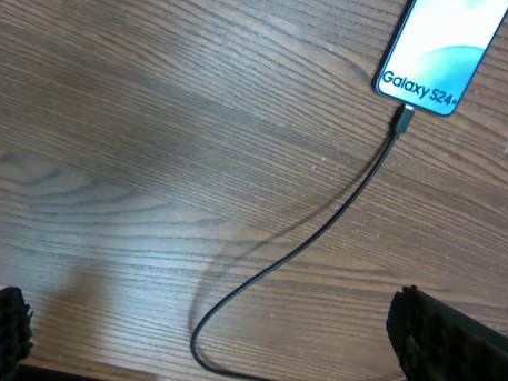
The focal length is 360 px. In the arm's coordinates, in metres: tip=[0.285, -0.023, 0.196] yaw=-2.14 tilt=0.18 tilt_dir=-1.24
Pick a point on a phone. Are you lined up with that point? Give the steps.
Phone: at (459, 9)
Going straight down, the gripper lands at: (171, 145)
Offset right in the image: about 0.214 m
Offset up in the image: about 0.104 m
Image right, in the arm's axes = (cos(yaw), sin(yaw)) = (cos(-2.14), sin(-2.14)) = (-0.539, -0.842)
Image up, in the arm's axes = (-sin(yaw), cos(yaw)) = (0.842, -0.539)
Move = offset right * image right + offset up * image up = 0.214 * (-0.539, -0.842) + 0.104 * (0.842, -0.539) = (-0.028, -0.236) m
Goal = tip + move = (0.285, -0.023) + (-0.028, -0.236) = (0.257, -0.259) m
Distance to move = sqrt((-0.028)^2 + (-0.236)^2) = 0.238 m
Lined up (within 0.02 m)? 0.238 >= 0.02, so no
